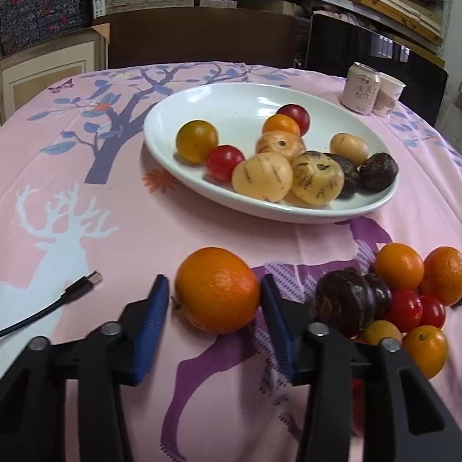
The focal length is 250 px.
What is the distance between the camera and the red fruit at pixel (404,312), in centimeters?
about 11.1 cm
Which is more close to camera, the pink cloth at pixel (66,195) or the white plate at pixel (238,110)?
the pink cloth
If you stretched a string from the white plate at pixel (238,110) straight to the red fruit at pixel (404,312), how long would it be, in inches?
about 11.1 in
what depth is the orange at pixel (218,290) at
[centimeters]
about 10.4 cm
